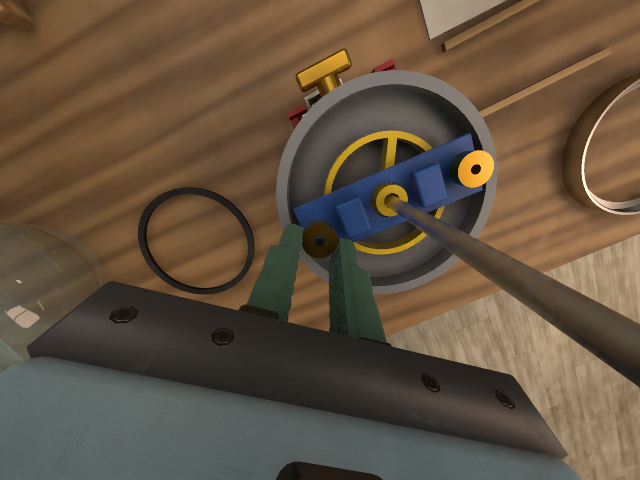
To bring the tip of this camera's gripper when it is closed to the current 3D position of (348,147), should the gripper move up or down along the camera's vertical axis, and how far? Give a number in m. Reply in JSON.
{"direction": "up", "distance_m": 0.063}

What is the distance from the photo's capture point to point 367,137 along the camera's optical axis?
160 mm

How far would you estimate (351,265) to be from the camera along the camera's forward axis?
123 mm

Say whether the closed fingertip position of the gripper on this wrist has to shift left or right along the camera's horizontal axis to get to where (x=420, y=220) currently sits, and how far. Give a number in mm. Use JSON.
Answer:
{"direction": "right", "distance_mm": 45}

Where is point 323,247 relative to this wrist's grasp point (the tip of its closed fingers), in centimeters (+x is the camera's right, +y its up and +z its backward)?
(0.4, -0.1, 0.7)

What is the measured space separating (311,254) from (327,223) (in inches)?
0.80

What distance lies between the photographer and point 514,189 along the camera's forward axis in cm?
32.2

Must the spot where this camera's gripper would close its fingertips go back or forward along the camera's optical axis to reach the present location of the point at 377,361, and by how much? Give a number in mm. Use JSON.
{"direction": "back", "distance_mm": 90}

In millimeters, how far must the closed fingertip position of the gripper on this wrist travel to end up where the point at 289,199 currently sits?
50

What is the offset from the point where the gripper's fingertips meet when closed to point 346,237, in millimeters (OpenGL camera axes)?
(20, 5, -22)

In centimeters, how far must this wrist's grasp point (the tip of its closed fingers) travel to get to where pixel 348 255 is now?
2.7

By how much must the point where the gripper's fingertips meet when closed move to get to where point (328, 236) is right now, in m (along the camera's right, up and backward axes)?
(0.007, 0.006, 0.009)

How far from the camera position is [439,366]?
0.067 metres

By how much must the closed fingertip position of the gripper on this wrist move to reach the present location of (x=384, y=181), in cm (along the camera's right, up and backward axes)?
(4.3, 4.1, -1.0)

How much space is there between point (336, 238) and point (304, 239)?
0.060ft

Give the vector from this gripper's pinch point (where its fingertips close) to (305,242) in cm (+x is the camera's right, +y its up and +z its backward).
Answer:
(-0.6, 0.2, 0.8)

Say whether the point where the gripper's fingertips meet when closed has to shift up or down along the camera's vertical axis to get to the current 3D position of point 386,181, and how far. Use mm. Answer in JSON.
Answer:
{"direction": "up", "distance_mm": 41}

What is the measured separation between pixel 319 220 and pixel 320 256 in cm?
2.1

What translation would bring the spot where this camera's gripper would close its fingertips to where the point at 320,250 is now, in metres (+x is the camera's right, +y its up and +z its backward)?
(0.002, -0.003, 0.006)

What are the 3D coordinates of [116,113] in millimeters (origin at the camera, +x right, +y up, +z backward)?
(-228, 142, -283)
